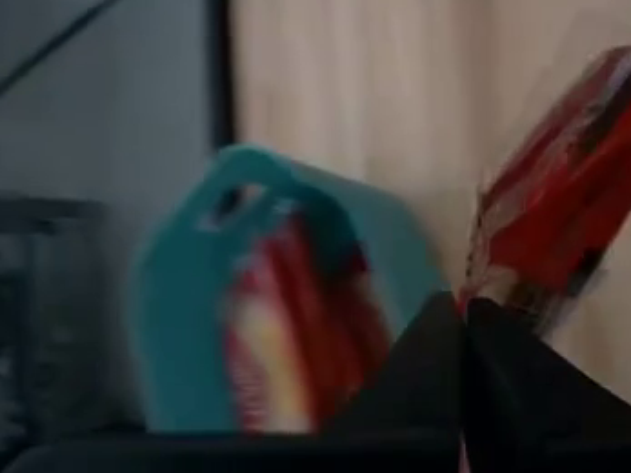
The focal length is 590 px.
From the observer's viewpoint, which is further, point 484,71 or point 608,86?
point 484,71

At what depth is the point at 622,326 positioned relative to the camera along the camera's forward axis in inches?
11.29

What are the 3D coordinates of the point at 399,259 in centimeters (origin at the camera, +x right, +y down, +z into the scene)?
(4.9, 1.3, 33.8)

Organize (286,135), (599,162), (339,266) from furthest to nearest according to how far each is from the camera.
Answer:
1. (286,135)
2. (339,266)
3. (599,162)

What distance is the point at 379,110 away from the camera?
1.383ft

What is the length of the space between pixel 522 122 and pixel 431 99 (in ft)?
0.238

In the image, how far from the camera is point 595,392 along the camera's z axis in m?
0.065

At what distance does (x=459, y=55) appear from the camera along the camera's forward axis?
36.9cm

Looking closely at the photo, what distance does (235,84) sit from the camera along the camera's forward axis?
1.828 feet

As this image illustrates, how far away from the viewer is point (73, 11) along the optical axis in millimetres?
3097

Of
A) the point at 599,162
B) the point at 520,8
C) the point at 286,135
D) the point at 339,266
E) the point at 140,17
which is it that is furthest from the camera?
the point at 140,17

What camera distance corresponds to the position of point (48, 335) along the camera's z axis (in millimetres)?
2958

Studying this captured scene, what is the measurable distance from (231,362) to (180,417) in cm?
4.8

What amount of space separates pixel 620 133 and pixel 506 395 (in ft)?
0.241

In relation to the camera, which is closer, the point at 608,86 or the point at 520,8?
the point at 608,86

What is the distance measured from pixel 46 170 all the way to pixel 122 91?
33.13 inches

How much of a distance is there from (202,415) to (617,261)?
283mm

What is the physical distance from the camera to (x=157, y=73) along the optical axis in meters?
2.450

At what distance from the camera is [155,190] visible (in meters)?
2.429

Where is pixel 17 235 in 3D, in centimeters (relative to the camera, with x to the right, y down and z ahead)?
(-138.2, -0.7, 302.6)

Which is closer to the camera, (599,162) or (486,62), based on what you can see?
(599,162)

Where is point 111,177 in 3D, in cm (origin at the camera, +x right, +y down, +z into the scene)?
(-86.3, -25.8, 271.3)

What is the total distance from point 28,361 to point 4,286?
37.1cm
